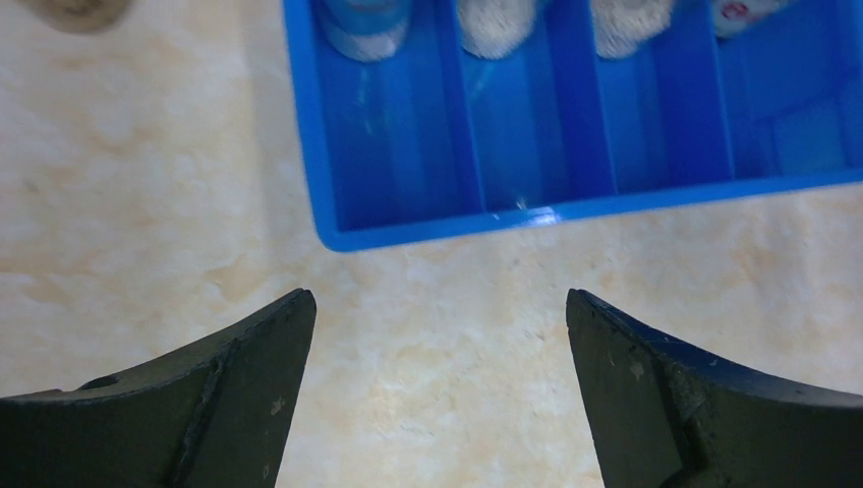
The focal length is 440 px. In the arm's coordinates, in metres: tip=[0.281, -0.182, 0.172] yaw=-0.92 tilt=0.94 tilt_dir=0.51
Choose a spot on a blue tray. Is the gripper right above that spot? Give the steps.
Blue tray: at (493, 151)
Going straight down, the gripper lands at: (395, 284)
Offset right in the picture: about 0.067 m
Offset up in the picture: about 0.095 m
Picture right, in the arm's axes = (cos(yaw), sin(yaw)) = (cos(-0.92), sin(-0.92)) = (0.606, -0.796)
Picture up, in the arm's axes = (-sin(yaw), cos(yaw)) = (0.796, 0.606)
Move = offset right * picture right + offset up * picture up = 0.067 * (0.606, -0.796) + 0.095 * (0.796, 0.606) = (0.116, 0.004) m
Goal = tip + move = (0.281, -0.182) + (0.116, 0.004) = (0.397, -0.178) m
Length of the move = sqrt(0.116^2 + 0.004^2) = 0.116 m
Lined up (within 0.02 m)? 0.116 >= 0.02, so no
